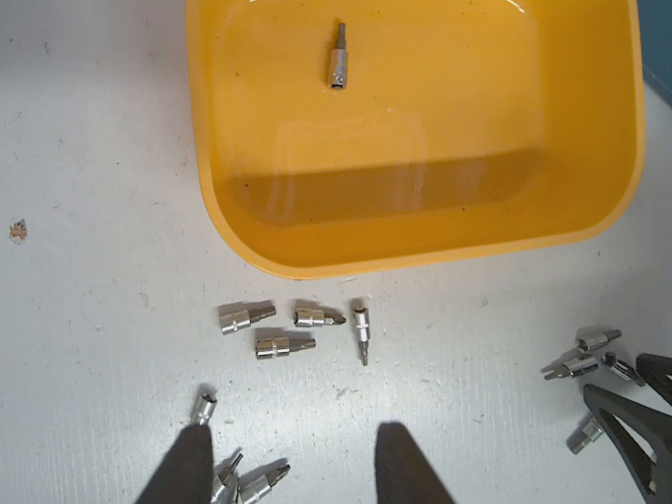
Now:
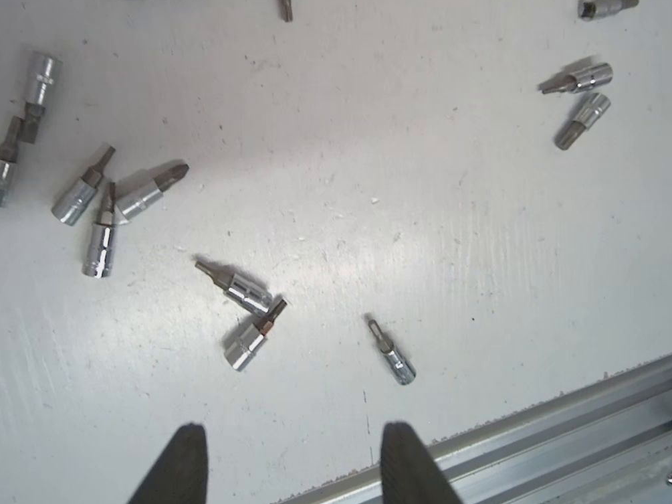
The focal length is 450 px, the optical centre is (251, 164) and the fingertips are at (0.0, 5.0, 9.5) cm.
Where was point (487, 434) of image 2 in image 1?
out of view
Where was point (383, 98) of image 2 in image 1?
[429, 411]
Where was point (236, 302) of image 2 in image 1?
out of view
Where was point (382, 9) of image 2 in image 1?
[430, 349]
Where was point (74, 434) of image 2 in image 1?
out of view
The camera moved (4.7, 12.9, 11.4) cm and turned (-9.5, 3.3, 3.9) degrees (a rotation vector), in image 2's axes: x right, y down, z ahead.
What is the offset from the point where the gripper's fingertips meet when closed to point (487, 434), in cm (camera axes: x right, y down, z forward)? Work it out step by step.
Match in image 1: out of view, so can't triangulate
Depth by eye ≈ 26.1 cm
Right of the camera ≈ 13.6 cm
Down from the camera ≈ 14.6 cm
From the fingertips = (right, down, depth) − fingertips = (13.6, 14.6, 26.1) − (0.0, 5.0, 9.5) = (13.6, 9.6, 16.6) cm
Would closing now pinch that exact spot? no
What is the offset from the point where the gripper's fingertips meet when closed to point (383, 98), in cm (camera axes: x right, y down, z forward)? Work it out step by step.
Match in image 1: (429, 411)
Lens distortion: small, but non-square pixels can throw off triangulation
Depth by eye ≈ 22.6 cm
Right of the camera ≈ 6.6 cm
Down from the camera ≈ -3.1 cm
From the fingertips = (right, down, depth) − fingertips = (6.6, -3.1, 22.6) − (0.0, 5.0, 9.5) = (6.6, -8.1, 13.1) cm
Would closing now pinch that exact spot? no
